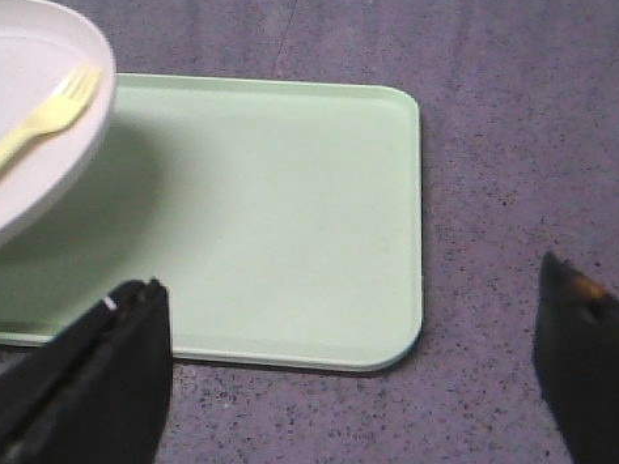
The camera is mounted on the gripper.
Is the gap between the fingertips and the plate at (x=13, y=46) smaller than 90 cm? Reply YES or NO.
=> YES
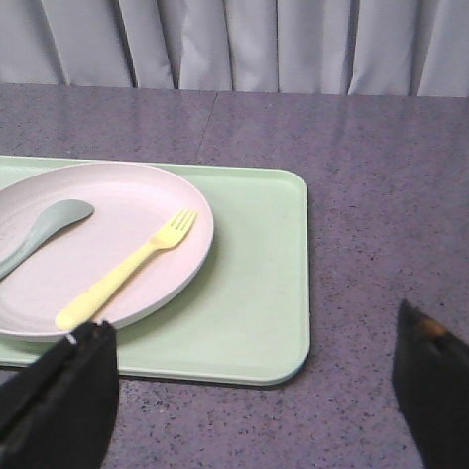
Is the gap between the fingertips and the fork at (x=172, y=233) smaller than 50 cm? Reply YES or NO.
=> YES
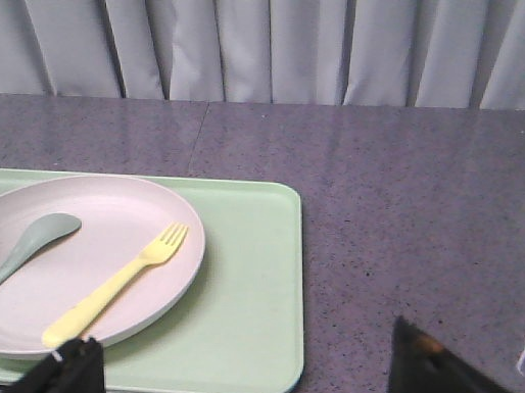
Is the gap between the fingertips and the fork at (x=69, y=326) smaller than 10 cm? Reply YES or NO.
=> NO
